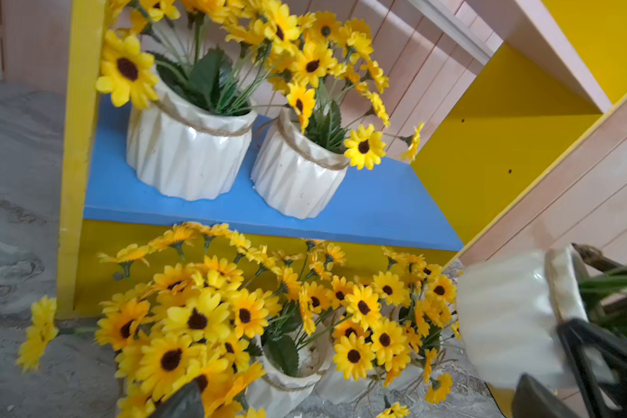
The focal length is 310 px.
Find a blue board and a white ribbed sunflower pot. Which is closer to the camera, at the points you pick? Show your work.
Blue board: pixel (382, 209), depth ≈ 44.6 cm
White ribbed sunflower pot: pixel (298, 174), depth ≈ 29.8 cm
Depths: 29.8 < 44.6
Closer to the camera: white ribbed sunflower pot
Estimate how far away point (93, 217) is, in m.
0.23
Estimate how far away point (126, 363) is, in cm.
18.6
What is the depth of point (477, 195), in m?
0.51
